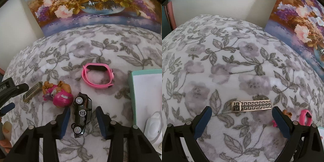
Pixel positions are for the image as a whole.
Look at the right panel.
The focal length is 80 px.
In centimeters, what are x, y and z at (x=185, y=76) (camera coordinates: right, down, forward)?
(-14.5, -1.4, 15.1)

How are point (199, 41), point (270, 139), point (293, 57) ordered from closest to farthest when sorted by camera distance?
point (270, 139)
point (199, 41)
point (293, 57)

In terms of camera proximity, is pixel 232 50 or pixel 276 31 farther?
pixel 276 31

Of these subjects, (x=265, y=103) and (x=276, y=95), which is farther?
(x=276, y=95)

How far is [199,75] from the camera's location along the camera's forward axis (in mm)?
158

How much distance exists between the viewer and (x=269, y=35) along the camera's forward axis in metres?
0.273

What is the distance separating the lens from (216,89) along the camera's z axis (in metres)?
0.153

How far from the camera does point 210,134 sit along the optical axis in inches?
4.50

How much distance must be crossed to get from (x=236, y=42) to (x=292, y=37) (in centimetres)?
23.7

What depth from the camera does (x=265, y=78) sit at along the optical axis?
0.180 m

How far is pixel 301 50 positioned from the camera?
24.5 centimetres

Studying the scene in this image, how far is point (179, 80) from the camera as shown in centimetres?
14.5

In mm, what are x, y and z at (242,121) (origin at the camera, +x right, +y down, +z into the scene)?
(-1, 80, 135)

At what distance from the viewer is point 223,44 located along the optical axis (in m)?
0.209

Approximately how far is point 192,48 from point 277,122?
0.939ft

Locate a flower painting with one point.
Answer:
(310, 37)

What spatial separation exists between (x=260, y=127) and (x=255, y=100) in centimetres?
5.9

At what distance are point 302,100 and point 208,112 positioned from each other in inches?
9.60
